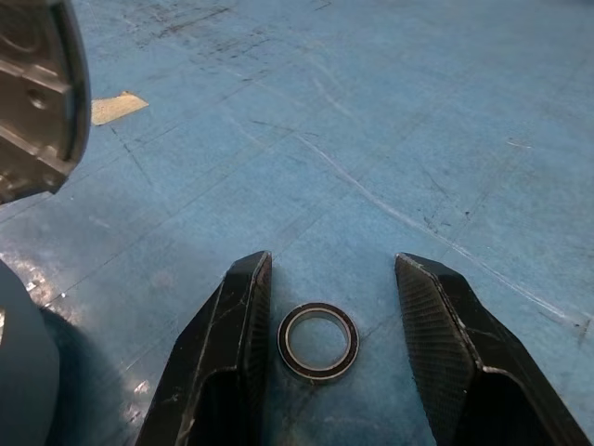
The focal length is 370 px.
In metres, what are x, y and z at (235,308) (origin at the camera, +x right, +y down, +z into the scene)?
(-0.011, 0.016, 0.071)

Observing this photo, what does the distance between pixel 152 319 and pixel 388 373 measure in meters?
0.065

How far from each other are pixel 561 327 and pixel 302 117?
12.4 centimetres

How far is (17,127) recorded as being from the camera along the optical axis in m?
0.067

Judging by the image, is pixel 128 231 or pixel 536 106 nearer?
pixel 128 231

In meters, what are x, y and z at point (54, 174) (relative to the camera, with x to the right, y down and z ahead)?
(-0.047, -0.010, 0.071)

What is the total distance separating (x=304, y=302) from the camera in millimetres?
105

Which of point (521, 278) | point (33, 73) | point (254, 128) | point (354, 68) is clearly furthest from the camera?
point (354, 68)

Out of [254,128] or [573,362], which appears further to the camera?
[254,128]

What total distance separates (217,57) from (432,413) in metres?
0.201

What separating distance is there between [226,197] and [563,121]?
0.160 m

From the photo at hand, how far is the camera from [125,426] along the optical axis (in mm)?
83

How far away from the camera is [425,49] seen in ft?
0.709

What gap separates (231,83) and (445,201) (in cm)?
12.1

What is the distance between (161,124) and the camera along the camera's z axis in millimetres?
162

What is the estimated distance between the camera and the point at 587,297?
4.25 inches

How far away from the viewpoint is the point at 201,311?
7.1cm

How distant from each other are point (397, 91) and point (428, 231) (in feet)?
0.304

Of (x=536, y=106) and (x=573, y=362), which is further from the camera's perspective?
(x=536, y=106)

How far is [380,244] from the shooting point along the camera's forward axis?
0.119 meters

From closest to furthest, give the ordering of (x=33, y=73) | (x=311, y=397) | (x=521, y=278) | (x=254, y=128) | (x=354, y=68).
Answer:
(x=33, y=73) < (x=311, y=397) < (x=521, y=278) < (x=254, y=128) < (x=354, y=68)

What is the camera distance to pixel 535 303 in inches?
4.20

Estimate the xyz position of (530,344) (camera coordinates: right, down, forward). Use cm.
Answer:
(6.5, 3.3, 9.8)
